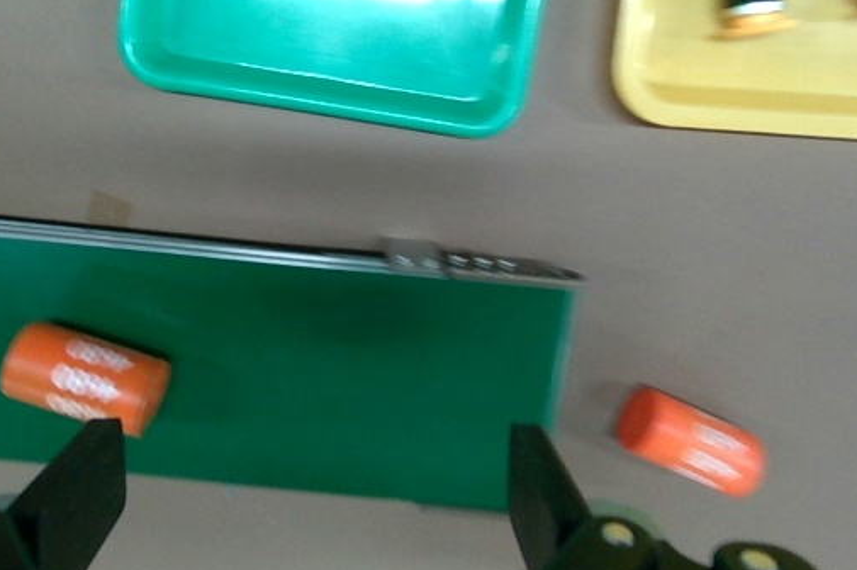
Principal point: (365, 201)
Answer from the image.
**Question:** How is the orange cylinder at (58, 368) positioned relative to the gripper's fingertips? Answer with x, y, z in inches, where the camera axes are x right, y down, z forward.
**Answer:** (-6.5, 1.4, 8.2)

